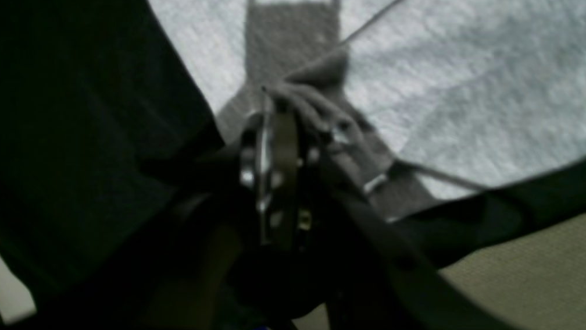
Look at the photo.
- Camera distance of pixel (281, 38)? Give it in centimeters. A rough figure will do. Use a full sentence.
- Measured from the camera, pixel (281, 38) is 15 cm away.
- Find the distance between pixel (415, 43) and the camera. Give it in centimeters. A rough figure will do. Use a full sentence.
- The estimated depth of pixel (415, 43) from the camera is 13 cm.
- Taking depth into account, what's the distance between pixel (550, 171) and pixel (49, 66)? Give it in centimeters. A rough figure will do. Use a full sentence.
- distance from pixel (550, 171) to pixel (49, 66) is roughly 28 cm
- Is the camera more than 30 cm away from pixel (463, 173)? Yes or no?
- No
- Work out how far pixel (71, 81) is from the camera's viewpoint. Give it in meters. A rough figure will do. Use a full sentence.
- Seen from the camera, pixel (71, 81) lies at a depth of 0.20 m.
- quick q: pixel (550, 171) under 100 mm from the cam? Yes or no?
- No
